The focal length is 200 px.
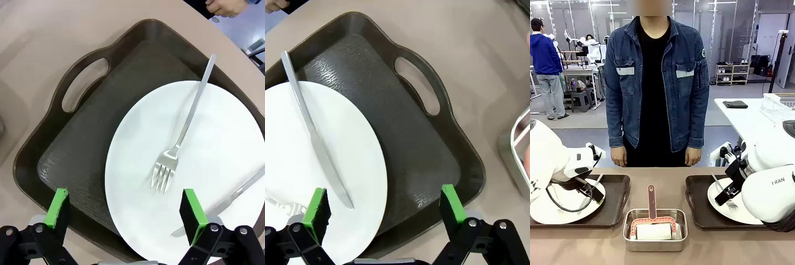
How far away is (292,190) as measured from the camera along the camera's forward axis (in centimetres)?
22.5

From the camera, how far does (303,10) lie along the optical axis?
0.922ft

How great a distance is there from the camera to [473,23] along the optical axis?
26.1 cm

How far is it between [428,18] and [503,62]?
126 millimetres

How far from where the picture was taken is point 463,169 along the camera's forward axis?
227 millimetres

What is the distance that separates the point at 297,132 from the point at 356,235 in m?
0.15

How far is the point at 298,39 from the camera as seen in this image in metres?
0.27

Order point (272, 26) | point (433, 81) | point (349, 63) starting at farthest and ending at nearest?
1. point (272, 26)
2. point (349, 63)
3. point (433, 81)

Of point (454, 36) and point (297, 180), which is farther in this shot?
point (454, 36)

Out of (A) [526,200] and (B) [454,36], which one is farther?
(B) [454,36]

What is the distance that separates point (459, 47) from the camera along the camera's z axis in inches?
10.10

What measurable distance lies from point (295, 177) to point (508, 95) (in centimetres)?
30.4

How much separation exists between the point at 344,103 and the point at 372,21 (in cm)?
11.7

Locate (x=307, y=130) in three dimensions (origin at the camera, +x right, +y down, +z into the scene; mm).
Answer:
(-112, -3, 232)

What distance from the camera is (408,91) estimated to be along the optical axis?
0.809ft

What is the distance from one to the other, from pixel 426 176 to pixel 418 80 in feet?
0.40

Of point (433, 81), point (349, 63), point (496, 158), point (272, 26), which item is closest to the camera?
point (433, 81)

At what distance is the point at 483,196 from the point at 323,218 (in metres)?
0.20

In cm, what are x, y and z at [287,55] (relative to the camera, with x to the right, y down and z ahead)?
(-14.5, -10.4, 22.5)

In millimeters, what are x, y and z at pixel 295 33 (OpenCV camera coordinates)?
(-166, -165, 274)

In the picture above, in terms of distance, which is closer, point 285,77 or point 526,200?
point 526,200

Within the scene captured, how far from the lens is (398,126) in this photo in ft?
0.80

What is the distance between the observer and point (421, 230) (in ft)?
0.66
